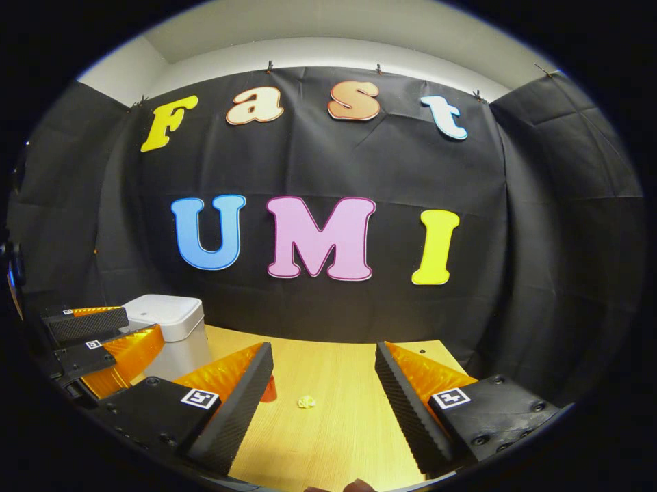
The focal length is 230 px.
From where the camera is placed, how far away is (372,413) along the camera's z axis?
0.40 m

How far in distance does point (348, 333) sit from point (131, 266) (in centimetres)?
104.2

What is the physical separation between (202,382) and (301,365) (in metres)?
0.68

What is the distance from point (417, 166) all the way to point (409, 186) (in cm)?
9.3

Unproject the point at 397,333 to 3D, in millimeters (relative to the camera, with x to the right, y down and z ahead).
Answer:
(282, 392, 780)

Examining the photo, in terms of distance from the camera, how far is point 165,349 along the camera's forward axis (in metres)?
0.32

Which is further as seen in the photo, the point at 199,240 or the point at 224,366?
the point at 199,240

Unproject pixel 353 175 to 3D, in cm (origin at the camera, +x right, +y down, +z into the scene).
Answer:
(8.4, -26.2, 68.5)

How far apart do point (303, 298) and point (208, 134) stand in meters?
0.82

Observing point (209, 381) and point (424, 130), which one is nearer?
point (209, 381)

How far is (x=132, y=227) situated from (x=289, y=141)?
839 mm

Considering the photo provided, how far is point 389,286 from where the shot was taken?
0.73 meters

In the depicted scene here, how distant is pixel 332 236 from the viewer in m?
0.70

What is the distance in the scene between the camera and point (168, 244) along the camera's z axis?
72.4 cm

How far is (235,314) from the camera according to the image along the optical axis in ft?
2.63

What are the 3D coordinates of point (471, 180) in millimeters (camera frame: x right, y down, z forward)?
(542, -285, 659)

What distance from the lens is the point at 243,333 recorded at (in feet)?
2.71

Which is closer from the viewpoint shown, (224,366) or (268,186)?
(224,366)

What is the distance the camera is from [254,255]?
2.401ft

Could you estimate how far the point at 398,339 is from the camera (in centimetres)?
78.8

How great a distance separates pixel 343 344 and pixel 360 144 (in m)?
0.86
